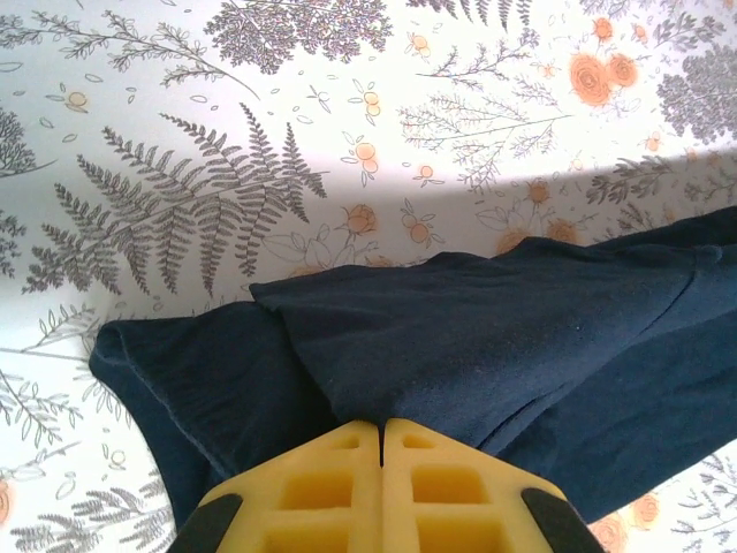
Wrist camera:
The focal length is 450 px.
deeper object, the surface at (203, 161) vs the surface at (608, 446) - The surface at (608, 446)
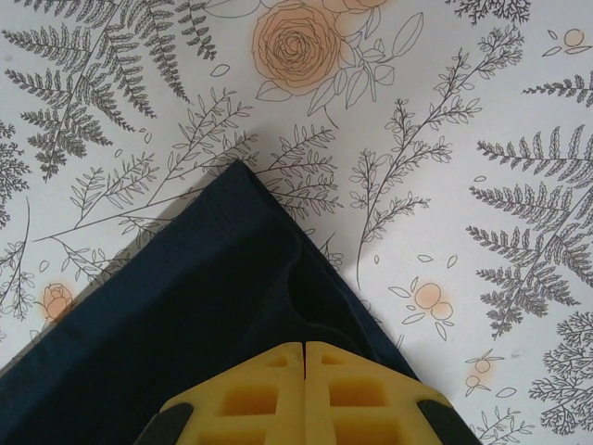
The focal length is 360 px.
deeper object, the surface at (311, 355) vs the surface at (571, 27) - The surface at (571, 27)
